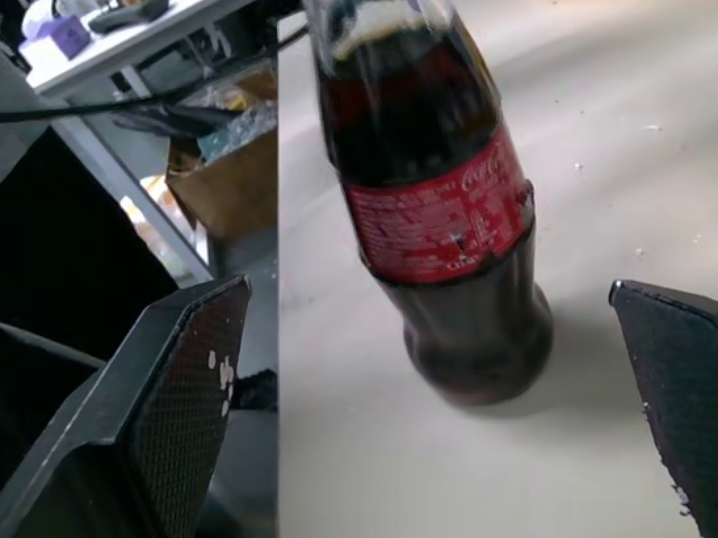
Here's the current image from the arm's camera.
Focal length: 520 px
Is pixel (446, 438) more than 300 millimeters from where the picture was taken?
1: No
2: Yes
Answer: 1
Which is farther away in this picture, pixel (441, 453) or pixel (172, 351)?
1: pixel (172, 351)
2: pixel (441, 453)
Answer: 2
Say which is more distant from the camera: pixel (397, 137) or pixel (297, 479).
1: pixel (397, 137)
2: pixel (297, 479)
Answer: 2
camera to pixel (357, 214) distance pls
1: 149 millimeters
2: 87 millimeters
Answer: 1
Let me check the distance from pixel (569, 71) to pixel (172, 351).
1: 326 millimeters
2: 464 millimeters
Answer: 1
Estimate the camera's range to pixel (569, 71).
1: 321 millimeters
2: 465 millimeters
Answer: 1
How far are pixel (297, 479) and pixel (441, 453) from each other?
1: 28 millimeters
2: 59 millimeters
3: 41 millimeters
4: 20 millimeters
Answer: 2
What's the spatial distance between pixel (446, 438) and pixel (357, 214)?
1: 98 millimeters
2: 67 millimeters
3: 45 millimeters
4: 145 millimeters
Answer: 1
